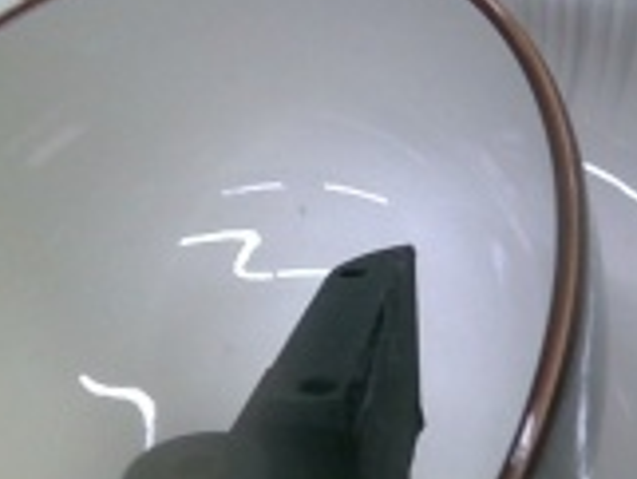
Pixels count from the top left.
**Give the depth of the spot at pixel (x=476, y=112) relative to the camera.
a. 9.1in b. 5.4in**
b. 5.4in

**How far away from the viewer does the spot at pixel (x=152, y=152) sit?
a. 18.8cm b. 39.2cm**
a. 18.8cm

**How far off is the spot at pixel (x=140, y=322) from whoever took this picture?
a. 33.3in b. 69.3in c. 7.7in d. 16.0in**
c. 7.7in

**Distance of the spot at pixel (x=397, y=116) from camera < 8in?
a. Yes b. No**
a. Yes

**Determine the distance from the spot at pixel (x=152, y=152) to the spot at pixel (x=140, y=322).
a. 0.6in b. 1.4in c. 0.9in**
b. 1.4in

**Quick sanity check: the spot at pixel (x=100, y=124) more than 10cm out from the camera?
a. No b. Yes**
b. Yes

